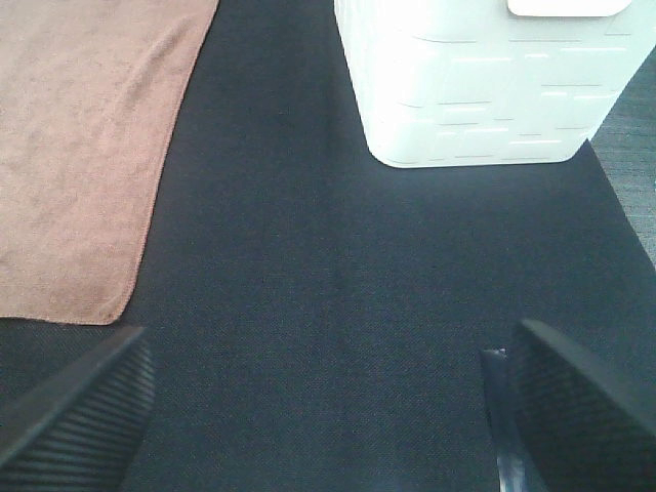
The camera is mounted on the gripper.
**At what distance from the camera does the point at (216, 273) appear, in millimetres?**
404

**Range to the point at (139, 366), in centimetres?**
11.1

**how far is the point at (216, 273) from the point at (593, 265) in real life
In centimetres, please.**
30.7

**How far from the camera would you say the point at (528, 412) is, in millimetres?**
111

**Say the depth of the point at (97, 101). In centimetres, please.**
52.0

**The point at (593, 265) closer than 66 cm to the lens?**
Yes

